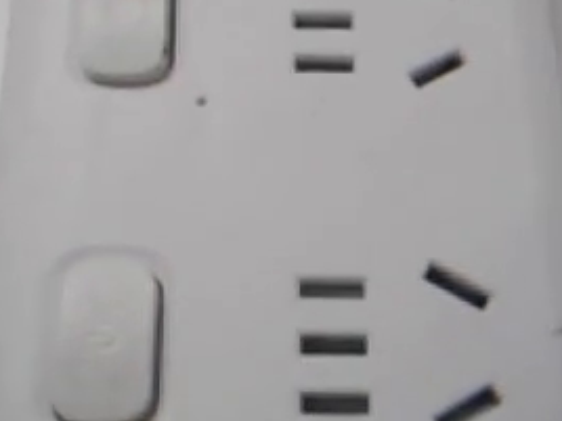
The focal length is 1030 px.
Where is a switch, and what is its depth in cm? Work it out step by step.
Position in the image: (110, 325)
Endpoints: (53, 342), (160, 342)
Apparent size = 160 - 53 = 107 px
Physical size ≈ 1.2 cm
Distance = focal length * physical size / apparent size = 1030 * 1.2 / 107 = 11.6 cm
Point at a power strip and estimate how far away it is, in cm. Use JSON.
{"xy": [286, 403], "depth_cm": 11.1}
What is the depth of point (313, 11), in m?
0.132
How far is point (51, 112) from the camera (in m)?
0.126
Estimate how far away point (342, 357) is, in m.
0.113
